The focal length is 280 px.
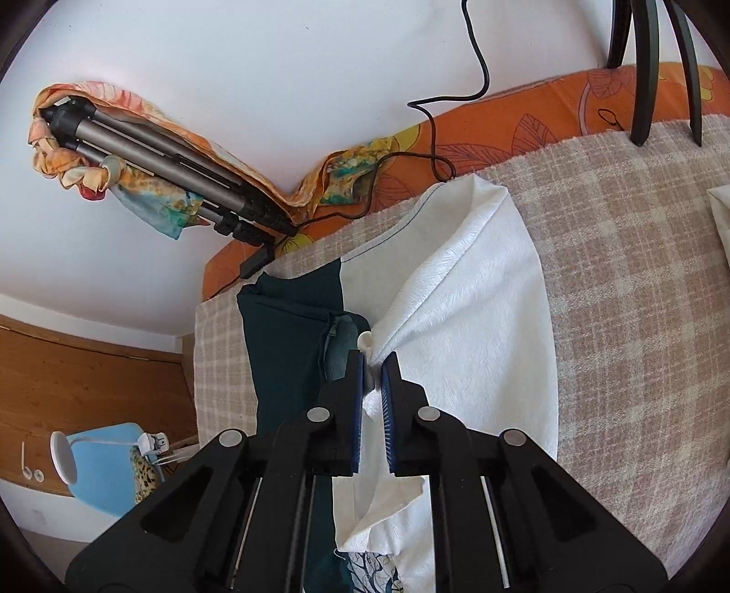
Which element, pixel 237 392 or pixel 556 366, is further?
pixel 237 392

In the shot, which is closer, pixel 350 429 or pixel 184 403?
pixel 350 429

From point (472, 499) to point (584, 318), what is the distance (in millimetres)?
136

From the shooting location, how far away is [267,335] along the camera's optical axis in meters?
0.27

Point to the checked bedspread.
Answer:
(638, 296)

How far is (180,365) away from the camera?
1.35m

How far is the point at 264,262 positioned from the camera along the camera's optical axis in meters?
0.33

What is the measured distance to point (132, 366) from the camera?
3.582 ft

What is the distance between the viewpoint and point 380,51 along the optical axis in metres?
0.16

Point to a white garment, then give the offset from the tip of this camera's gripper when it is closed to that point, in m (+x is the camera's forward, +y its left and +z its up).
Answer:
(478, 329), offset (0.016, -0.060, 0.014)

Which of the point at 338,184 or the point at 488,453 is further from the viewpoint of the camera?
the point at 338,184

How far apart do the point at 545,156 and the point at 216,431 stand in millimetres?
517

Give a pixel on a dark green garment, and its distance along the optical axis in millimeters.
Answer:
[287, 336], 248 millimeters

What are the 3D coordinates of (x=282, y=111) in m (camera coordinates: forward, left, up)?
(0.206, 0.074, 0.156)

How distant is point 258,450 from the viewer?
0.212ft

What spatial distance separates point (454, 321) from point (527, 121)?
175mm

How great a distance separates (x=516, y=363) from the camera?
0.14 m

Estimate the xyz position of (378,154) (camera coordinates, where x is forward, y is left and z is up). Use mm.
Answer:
(247, -11, 127)

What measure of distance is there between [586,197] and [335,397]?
0.19 m

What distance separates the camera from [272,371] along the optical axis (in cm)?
25.9
